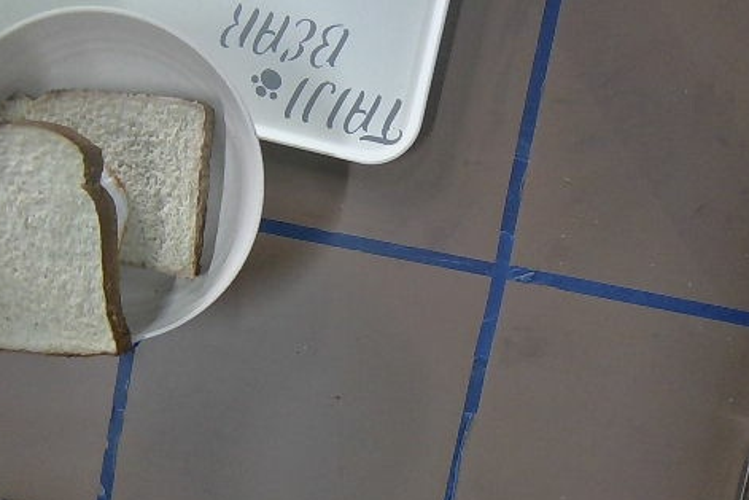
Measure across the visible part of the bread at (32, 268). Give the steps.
Real size ~ 12.7 cm
Edges: (16, 123), (42, 351)
Size in the image = sqrt((42 - 16)**2 + (351 - 123)**2) = 229 px
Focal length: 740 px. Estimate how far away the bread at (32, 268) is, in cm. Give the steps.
Distance from the camera = focal length * real size / size in the image = 740 * 12.7 / 229 = 41.0 cm
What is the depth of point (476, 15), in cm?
49.0
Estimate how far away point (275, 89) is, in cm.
49.8
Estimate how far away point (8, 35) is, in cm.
42.1
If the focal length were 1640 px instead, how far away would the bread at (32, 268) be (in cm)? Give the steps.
Distance from the camera = focal length * real size / size in the image = 1640 * 12.7 / 229 = 91.0 cm
